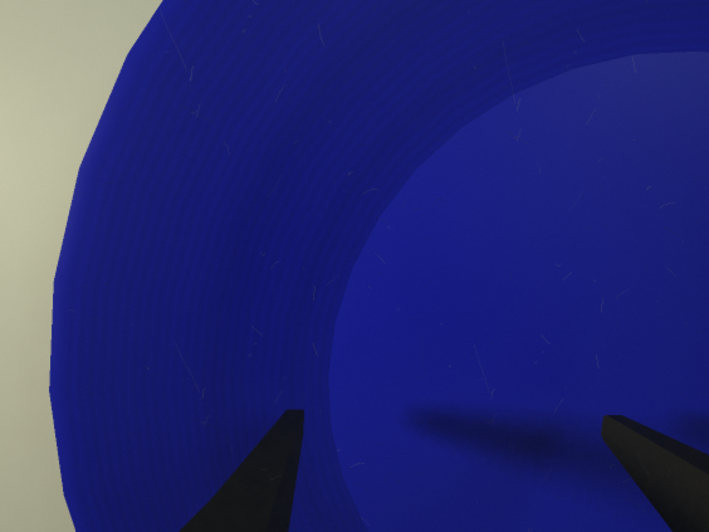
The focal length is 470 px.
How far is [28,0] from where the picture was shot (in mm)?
110

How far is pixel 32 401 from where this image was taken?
12.3 cm

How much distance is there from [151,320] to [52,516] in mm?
71

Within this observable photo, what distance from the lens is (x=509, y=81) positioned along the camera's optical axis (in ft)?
0.340

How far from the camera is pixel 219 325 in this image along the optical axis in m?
0.106

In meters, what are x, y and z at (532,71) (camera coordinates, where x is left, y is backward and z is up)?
(-0.039, -0.103, 0.042)

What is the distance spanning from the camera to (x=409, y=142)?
105mm

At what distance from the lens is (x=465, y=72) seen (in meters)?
0.102

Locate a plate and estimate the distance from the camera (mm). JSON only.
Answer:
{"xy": [417, 260], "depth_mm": 111}

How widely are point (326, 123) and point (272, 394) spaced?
6.3cm

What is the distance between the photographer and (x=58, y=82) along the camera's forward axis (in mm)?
112

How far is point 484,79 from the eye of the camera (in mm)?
103

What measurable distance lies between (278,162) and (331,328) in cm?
4.0

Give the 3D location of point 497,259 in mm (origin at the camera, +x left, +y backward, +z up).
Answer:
(-33, -110, 1)

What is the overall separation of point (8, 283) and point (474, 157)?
11.7cm
